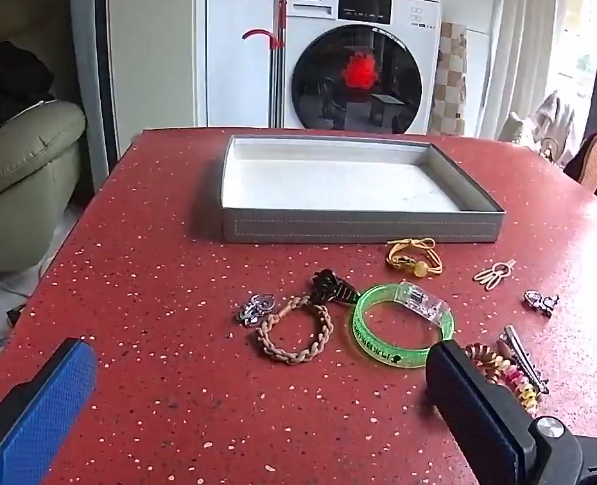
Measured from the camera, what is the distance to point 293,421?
21.3 centimetres

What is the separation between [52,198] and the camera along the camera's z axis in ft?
2.975

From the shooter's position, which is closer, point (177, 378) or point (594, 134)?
point (177, 378)

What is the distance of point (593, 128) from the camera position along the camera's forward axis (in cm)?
105.3

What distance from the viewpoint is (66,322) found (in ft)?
0.847

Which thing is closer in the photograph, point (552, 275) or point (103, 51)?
point (552, 275)

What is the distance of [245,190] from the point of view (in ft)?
1.469

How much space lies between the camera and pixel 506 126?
106.7cm

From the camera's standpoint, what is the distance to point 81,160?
1146mm

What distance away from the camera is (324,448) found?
0.653ft

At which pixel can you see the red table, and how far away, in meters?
(255, 463), 0.188 meters

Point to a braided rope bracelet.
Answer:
[295, 331]

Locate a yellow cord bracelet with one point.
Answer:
[414,255]

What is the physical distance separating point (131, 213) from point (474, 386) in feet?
1.282

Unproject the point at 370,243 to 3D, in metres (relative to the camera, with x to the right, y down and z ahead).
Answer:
(0.069, 0.001, 0.376)

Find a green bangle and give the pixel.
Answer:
(403,326)

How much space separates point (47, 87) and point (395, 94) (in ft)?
4.197

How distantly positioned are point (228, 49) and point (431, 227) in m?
1.194

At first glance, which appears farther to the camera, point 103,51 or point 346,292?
point 103,51

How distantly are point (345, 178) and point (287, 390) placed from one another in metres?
0.315

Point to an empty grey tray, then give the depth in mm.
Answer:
(358, 229), 363 mm

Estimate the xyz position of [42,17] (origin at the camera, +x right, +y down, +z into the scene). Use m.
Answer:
(-0.949, -0.854, 1.083)
